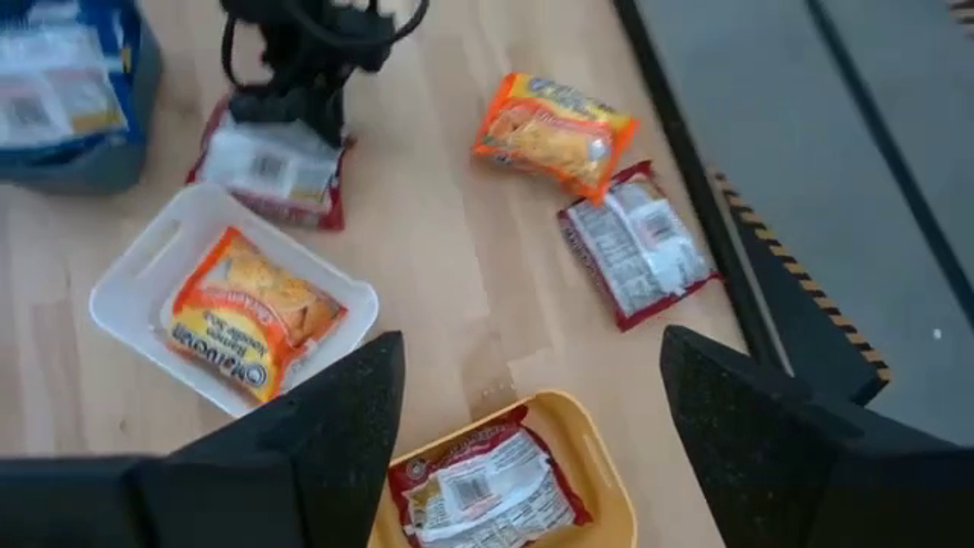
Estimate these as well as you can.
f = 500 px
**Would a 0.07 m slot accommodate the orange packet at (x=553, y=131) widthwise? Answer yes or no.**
no

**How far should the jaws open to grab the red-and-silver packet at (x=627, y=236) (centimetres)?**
Best guess: 10.1 cm.

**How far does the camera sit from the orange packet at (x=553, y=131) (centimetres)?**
Maybe 48.9 cm.

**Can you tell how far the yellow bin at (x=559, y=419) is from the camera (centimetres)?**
Its depth is about 44.3 cm.

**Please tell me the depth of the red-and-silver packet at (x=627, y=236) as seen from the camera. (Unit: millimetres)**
I'd say 483 mm.

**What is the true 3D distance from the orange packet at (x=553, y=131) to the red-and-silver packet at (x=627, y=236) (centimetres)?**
Looks like 12.6 cm.

